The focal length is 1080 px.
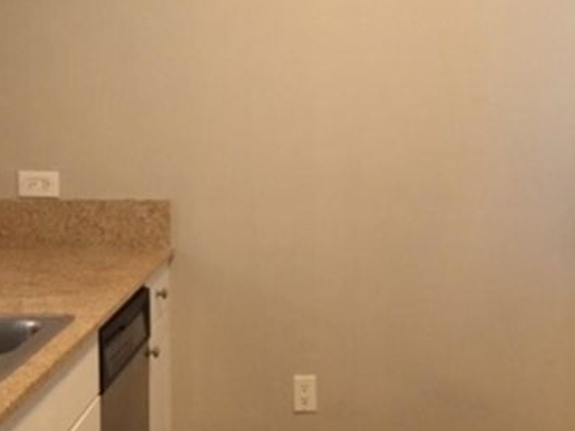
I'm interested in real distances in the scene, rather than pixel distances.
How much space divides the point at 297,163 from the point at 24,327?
4.18ft

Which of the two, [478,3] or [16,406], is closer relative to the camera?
[16,406]

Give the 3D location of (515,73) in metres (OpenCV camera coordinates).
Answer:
(0.72, -0.44, 3.34)

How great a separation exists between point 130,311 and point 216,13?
1.05 meters

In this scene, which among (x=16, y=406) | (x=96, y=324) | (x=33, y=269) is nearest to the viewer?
(x=16, y=406)

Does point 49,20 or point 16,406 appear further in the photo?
point 49,20

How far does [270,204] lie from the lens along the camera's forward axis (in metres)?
3.43

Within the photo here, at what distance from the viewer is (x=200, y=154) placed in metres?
3.42

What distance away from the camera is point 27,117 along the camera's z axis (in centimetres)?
343

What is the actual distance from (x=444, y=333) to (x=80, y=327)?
4.96 ft

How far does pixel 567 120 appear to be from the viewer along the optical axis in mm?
3345

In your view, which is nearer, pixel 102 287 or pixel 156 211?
pixel 102 287

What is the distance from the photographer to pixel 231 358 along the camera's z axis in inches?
138

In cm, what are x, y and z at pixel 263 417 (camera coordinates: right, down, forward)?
(-8, 66, 353)

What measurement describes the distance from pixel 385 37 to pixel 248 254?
2.65 ft

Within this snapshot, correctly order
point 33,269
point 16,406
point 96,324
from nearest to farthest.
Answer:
point 16,406
point 96,324
point 33,269

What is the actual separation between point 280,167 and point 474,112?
0.63m

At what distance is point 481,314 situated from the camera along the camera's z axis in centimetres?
345

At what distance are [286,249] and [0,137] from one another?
95 cm

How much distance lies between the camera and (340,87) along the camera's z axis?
337 centimetres

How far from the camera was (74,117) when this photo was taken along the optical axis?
3.42m

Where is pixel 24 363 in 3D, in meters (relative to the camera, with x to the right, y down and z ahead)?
(-0.47, 0.26, 1.98)

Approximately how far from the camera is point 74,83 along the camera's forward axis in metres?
3.41
